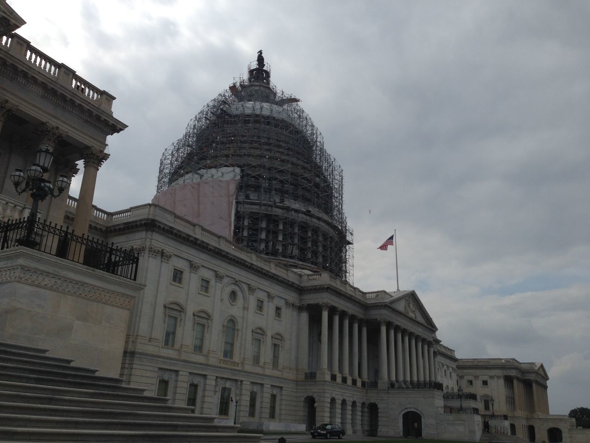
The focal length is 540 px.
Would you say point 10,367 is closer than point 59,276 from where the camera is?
Yes

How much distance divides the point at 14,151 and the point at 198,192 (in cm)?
3449

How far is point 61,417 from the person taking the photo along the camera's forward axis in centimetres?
1049

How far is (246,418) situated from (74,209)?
23.1 metres

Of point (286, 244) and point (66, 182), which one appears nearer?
point (66, 182)

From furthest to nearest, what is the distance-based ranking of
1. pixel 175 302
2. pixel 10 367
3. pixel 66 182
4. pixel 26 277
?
pixel 175 302, pixel 66 182, pixel 26 277, pixel 10 367

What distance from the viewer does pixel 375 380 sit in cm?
6819

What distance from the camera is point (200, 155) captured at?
76.6 metres

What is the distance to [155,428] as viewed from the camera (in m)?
12.5

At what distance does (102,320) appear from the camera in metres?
16.1

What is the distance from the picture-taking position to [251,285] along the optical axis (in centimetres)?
5091

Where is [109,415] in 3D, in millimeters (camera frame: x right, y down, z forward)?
(-4074, 4266, 11906)

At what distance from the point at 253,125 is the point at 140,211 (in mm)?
39137

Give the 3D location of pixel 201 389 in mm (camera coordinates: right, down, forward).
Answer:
(-7560, 13540, 43594)

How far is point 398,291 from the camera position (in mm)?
72812

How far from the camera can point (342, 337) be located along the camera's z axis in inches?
2554

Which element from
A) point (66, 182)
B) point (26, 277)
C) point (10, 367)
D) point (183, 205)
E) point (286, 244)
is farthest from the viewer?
point (286, 244)

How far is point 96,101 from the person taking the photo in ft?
89.1

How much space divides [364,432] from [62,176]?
51956 millimetres

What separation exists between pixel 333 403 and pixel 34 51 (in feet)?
141

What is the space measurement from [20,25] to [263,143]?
56375 millimetres

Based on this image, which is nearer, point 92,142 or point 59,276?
point 59,276

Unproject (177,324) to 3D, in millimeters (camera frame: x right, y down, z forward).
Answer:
(-9231, 8106, 42562)
